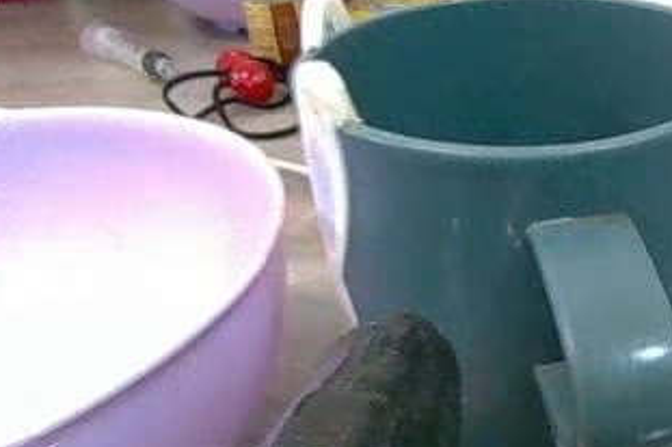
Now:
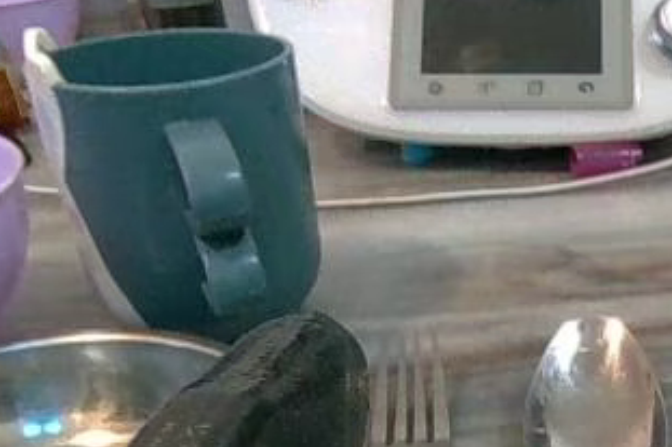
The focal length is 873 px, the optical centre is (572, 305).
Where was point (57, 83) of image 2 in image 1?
[346, 123]
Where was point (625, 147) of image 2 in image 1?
out of view
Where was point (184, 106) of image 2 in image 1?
[564, 184]
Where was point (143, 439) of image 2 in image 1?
on the gripper
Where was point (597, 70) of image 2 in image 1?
out of view
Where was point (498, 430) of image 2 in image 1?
out of view
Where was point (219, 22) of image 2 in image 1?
out of view
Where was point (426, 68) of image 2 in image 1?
out of view
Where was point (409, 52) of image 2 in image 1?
out of view
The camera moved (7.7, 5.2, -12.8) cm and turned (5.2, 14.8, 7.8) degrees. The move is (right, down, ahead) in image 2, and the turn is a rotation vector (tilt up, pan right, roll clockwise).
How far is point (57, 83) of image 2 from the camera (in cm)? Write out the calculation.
In image 1: (346, 123)
Lens distortion: small
Without the rotation = (346, 123) rotated by (-5.2, -14.8, -7.8) degrees = (67, 241)
Disparity in y = 241 - 83 = 158 px
Pixels from centre = 241 - 305 = -64 px
Depth = (focal length * move down - pixels from centre * move ahead) / disparity = (873 * 5.2 - (-64) * (-12.8)) / 158 = (4539.6 - 819.2) / 158 = 3720.4 / 158 = 23.5 cm
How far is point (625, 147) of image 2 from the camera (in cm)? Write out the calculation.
In image 1: out of view, so can't triangulate
Depth ≈ 43.9 cm
